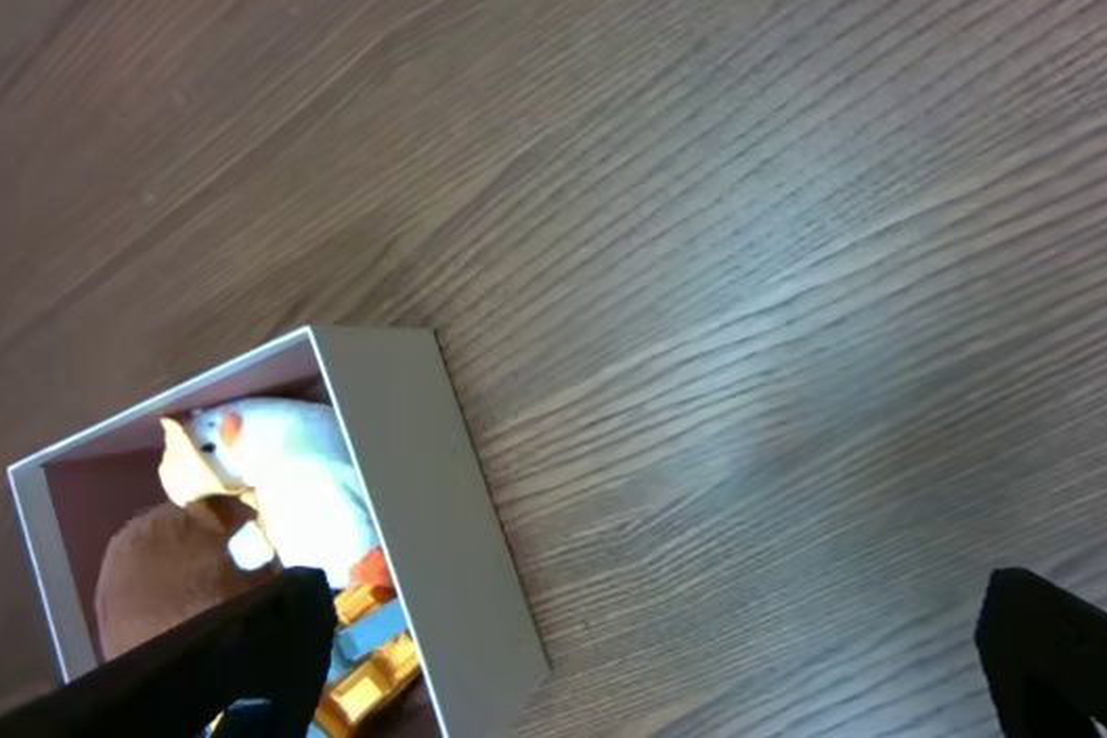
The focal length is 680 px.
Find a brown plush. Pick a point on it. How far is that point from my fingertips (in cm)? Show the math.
Where the fingertips would meet: pixel (644, 607), depth ~ 9.5 cm
Brown plush: pixel (170, 573), depth ~ 33.3 cm
Ahead = object depth - fingertip depth = 33.3 - 9.5 = 23.8 cm
Right of the fingertips ~ -23.5 cm
Down from the fingertips ~ 7.2 cm
Total distance = sqrt(ahead**2 + right**2 + down**2) = sqrt(23.8**2 + (-23.5)**2 + 7.2**2) = 34.2 cm
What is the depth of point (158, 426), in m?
0.347
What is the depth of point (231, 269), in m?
0.403
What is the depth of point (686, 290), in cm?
33.1
